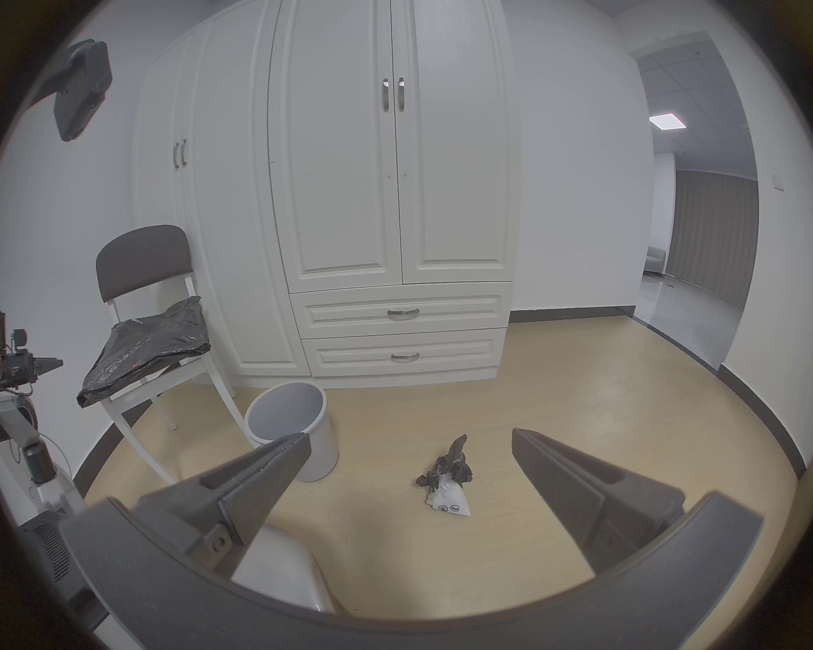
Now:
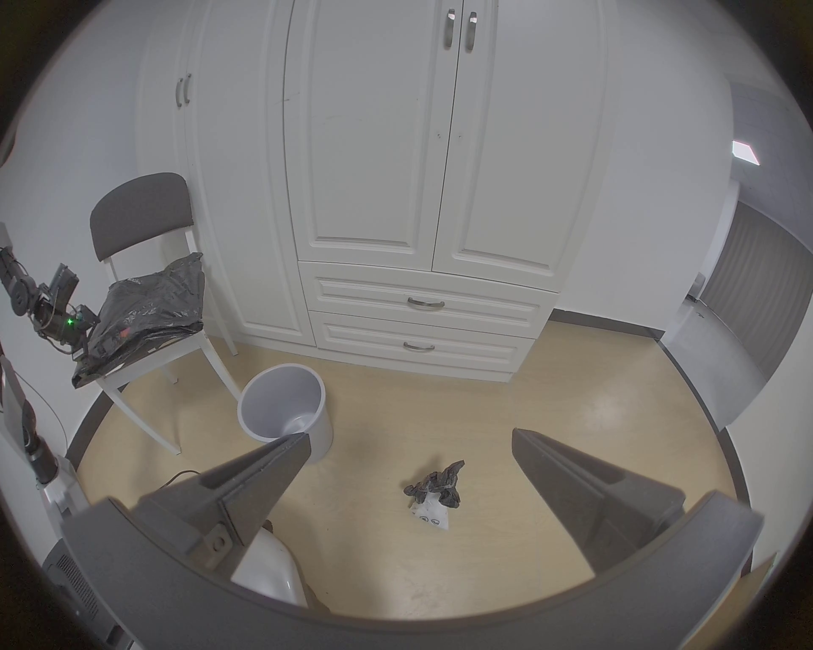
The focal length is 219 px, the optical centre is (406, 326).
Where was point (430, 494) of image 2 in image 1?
[442, 477]
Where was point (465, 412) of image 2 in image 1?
[462, 409]
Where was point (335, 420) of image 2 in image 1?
[339, 437]
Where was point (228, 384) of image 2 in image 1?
[231, 408]
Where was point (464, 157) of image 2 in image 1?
[411, 189]
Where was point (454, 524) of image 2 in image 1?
[475, 508]
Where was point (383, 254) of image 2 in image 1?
[361, 276]
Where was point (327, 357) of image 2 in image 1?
[323, 386]
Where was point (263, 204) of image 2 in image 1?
[257, 248]
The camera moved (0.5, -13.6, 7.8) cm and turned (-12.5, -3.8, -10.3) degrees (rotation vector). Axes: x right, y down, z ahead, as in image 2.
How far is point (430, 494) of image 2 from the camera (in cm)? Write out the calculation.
Match in image 1: (442, 477)
Lens distortion: too large to triangulate
Depth by eye ≈ 45.9 cm
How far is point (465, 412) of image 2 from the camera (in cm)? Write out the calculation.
Match in image 1: (462, 409)
Lens distortion: small
Without the rotation = (462, 409) rotated by (12.5, 3.8, 10.3) degrees = (463, 368)
Parallax in y = 368 - 412 = -44 px
Pixels from centre = 368 - 326 = 42 px
Depth = (focal length · move down - pixels from centre · move ahead) / parallax = (219 · (-13.6) - 42 · 7.8) / (-44) = (-2978.4 - 327.6) / (-44) = -3306 / (-44) = 75.1 cm
